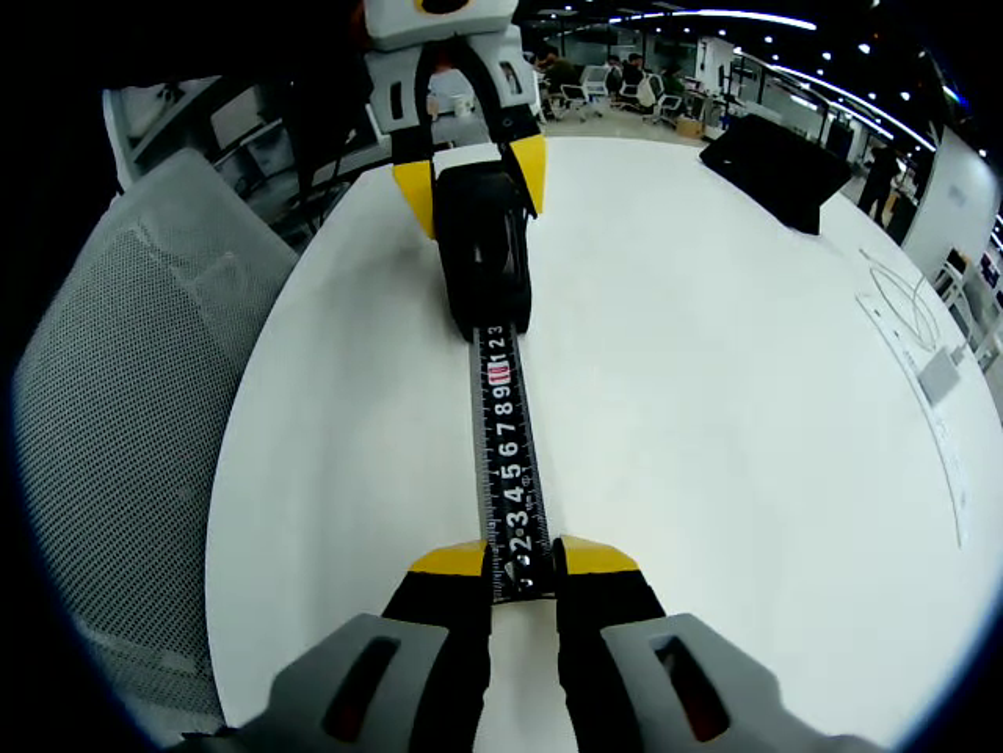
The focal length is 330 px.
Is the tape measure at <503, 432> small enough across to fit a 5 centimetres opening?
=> yes
